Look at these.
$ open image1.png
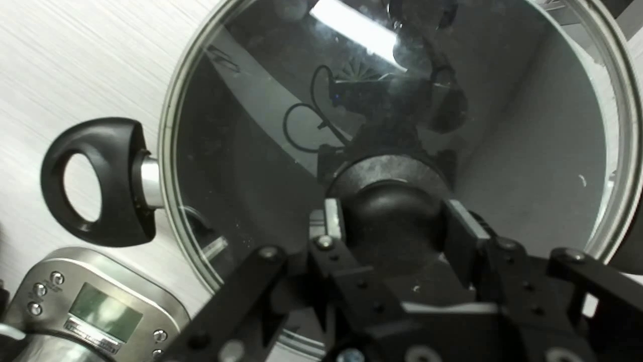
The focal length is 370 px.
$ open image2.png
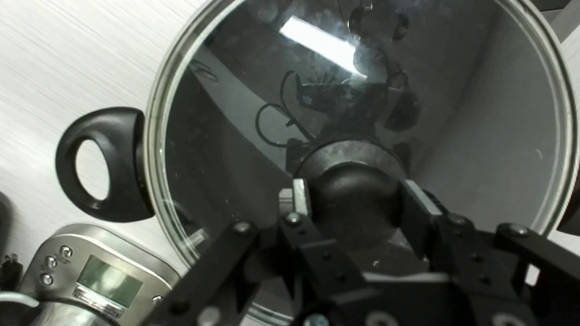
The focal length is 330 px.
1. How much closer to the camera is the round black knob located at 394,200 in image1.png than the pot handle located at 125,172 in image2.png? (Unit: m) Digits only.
0.055
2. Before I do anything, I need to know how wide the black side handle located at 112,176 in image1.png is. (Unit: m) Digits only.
0.070
